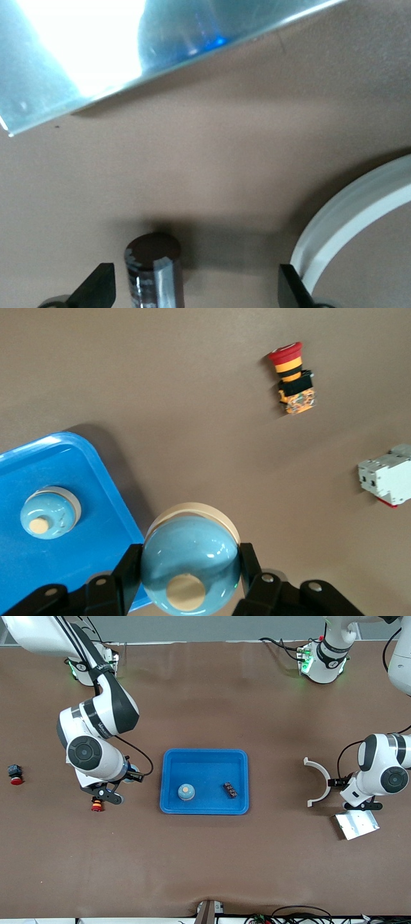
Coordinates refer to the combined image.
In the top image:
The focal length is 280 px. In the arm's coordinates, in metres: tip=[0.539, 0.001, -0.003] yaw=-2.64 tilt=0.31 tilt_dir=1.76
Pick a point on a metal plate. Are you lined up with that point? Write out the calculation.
Metal plate: pixel (126, 51)
Where the gripper would land: (197, 273)
Gap right in the picture: about -0.011 m
Gap up in the picture: about 0.123 m
Picture right, in the arm's axes = (cos(yaw), sin(yaw)) = (cos(-2.64), sin(-2.64)) = (-0.877, -0.481)
Picture up, in the arm's axes = (-sin(yaw), cos(yaw)) = (0.481, -0.877)
Move = gap right * picture right + gap up * picture up = -0.011 * (-0.877, -0.481) + 0.123 * (0.481, -0.877) = (0.069, -0.103) m
New position = tip + move = (0.539, 0.001) + (0.069, -0.103) = (0.608, -0.102) m
Distance to move = sqrt(0.069^2 + (-0.103)^2) = 0.124 m
Lined up (within 0.02 m)? 0.124 >= 0.02, so no
